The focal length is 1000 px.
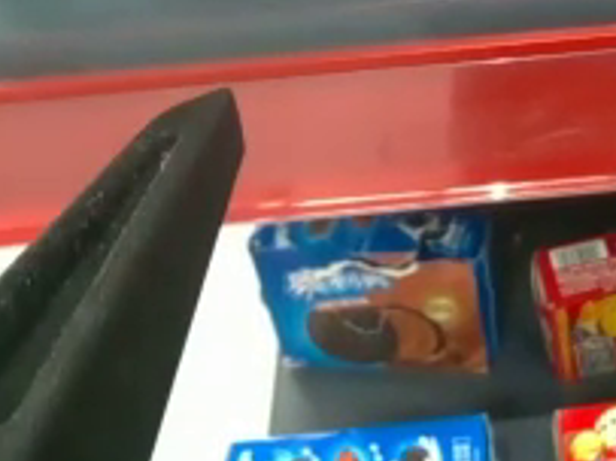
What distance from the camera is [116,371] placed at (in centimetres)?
9.9

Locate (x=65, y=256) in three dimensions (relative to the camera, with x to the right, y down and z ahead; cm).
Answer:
(-2.2, 0.2, 10.3)

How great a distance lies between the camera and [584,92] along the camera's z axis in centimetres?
21.9

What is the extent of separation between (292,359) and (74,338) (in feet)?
1.804

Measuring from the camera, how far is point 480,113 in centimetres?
22.7

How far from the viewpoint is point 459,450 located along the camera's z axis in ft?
1.595

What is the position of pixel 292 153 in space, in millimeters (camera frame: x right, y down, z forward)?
(-2, -19, 243)

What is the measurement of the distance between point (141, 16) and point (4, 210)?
5.9cm

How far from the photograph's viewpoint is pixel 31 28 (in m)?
0.252

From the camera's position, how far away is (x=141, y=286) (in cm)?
10.4

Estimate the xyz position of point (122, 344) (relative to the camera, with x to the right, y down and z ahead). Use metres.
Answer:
(-0.017, 0.011, 0.101)

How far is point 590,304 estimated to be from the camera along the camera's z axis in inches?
21.34

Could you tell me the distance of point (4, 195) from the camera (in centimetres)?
26.2

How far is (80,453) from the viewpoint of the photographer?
0.303 ft
